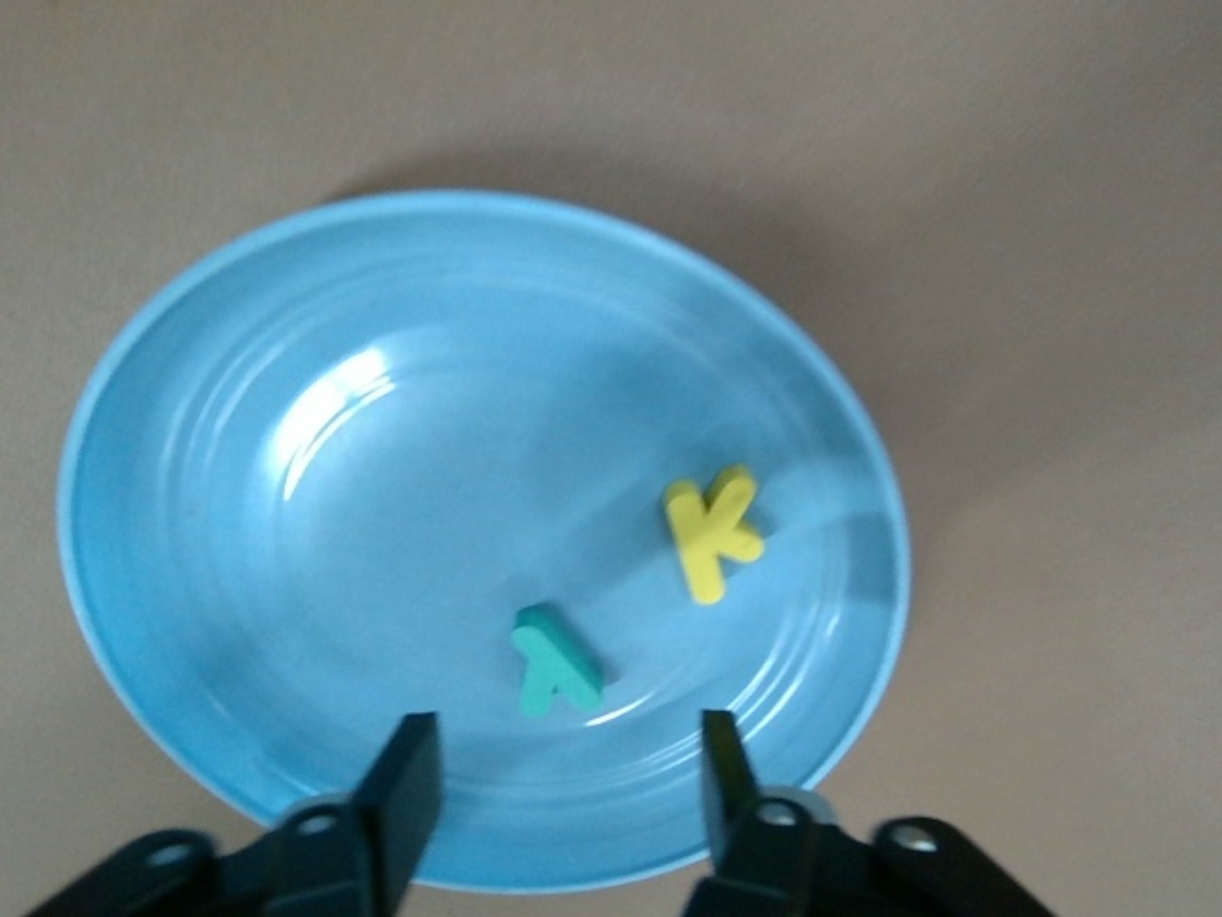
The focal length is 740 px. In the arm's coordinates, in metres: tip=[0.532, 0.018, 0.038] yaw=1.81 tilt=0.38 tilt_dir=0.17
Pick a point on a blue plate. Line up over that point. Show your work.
Blue plate: pixel (405, 421)
Spot straight below the gripper: (582, 630)
Offset right in the picture ≈ -0.040 m
Offset up in the picture ≈ 0.061 m
Picture right, in the arm's axes = (cos(yaw), sin(yaw)) = (cos(1.81), sin(1.81)) = (-0.237, 0.972)
Picture up, in the arm's axes = (-sin(yaw), cos(yaw)) = (-0.972, -0.237)
Move = offset right × picture right + offset up × picture up = -0.040 × (-0.237, 0.972) + 0.061 × (-0.972, -0.237) = (-0.050, -0.053) m
New position = tip + move = (0.532, 0.018) + (-0.050, -0.053) = (0.482, -0.035) m
Length of the move = √((-0.050)² + (-0.053)²) = 0.073 m
Lined up to begin with (within 0.02 m)? 0.073 ≥ 0.02, so no
